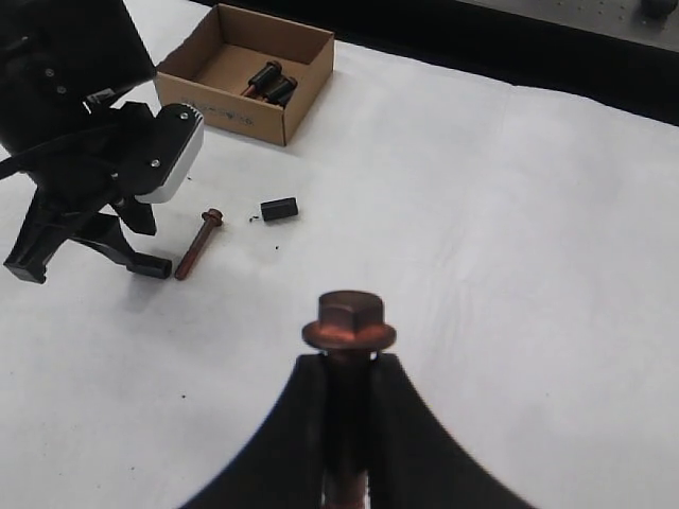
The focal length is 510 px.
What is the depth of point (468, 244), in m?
0.499
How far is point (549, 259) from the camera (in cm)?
49.2
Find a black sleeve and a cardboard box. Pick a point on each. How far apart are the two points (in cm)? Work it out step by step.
Black sleeve: at (278, 208), depth: about 50.0 cm
Cardboard box: at (228, 111), depth: about 55.5 cm
Offset across the image: about 12.2 cm
Depth offset = 55.5 - 50.0 = 5.5 cm
Distance = sqrt(offset across the image^2 + depth offset^2) = sqrt(12.2^2 + 5.5^2) = 13.4 cm
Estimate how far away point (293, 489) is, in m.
0.063
